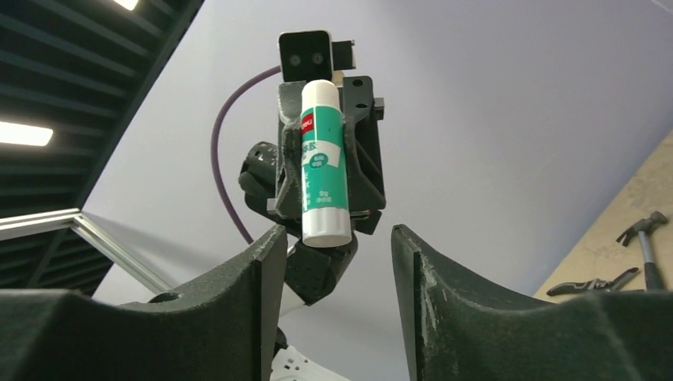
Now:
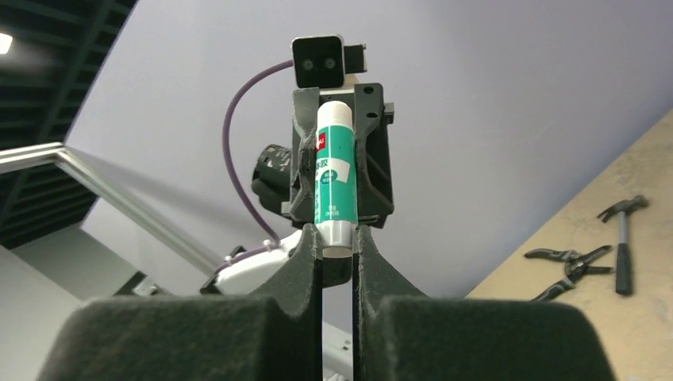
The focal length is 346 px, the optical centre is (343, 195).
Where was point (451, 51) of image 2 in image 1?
[442, 96]
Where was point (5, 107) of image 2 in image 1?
[40, 194]
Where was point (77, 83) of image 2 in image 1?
hidden
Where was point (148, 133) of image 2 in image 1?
[159, 194]
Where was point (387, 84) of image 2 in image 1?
[385, 131]
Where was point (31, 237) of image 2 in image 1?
hidden
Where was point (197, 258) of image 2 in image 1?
hidden
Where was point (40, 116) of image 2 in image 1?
[70, 200]
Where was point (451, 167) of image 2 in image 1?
[457, 206]
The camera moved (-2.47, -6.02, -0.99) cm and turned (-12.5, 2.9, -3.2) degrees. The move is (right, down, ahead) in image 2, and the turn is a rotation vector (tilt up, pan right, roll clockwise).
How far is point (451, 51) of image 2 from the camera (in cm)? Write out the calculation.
In image 1: (442, 96)
Lens distortion: small
With the camera's turn undone = (442, 96) rotated by (12.5, -2.9, 3.2) degrees = (439, 16)
Parallax in y = 16 - 51 = -35 px
Pixels from centre = 16 - 195 = -179 px
Depth = (focal length * move down - pixels from centre * move ahead) / parallax = (346 * (-6.02) - (-179) * (-0.99)) / (-35) = (-2082.92 - 177.21) / (-35) = -2260.13 / (-35) = 64.6 cm
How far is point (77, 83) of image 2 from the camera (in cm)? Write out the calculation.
In image 1: hidden, so can't triangulate
Estimated depth: about 244.5 cm
